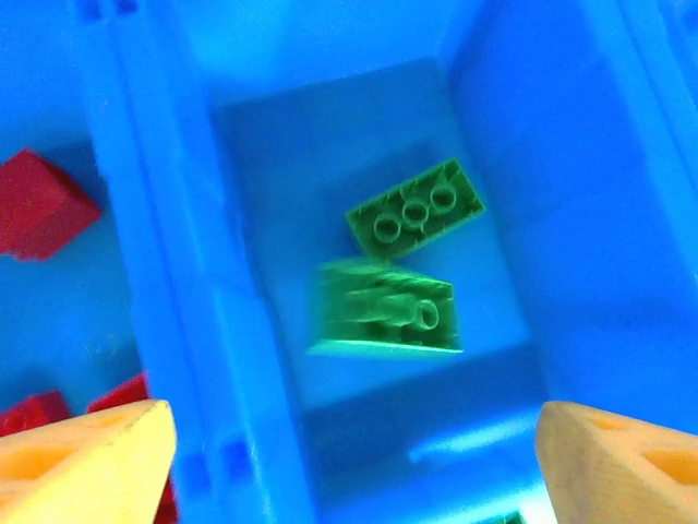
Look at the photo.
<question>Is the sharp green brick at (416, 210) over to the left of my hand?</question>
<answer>No.</answer>
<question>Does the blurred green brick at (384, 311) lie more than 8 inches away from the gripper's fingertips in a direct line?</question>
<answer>No.</answer>
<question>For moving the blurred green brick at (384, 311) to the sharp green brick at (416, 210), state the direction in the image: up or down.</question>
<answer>up</answer>
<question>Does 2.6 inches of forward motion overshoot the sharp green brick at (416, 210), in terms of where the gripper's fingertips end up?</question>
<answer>No.</answer>
